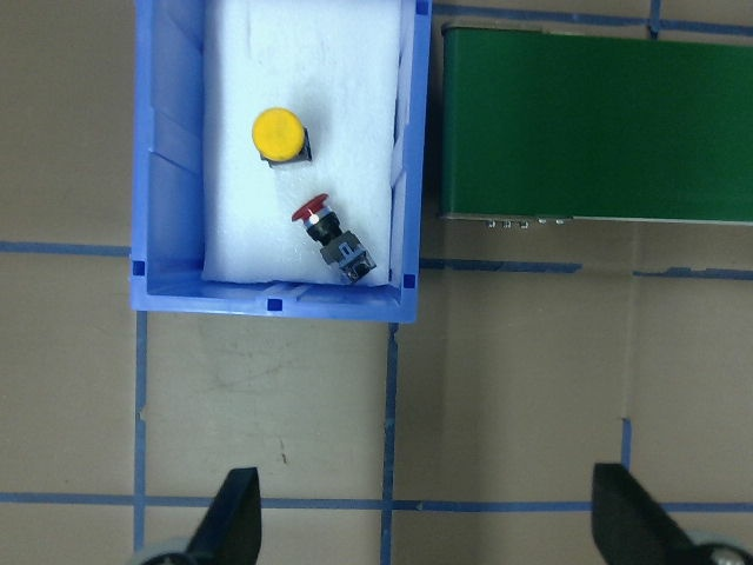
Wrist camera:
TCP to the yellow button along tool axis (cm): 26.5
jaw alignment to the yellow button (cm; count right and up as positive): (-9.0, +14.0)
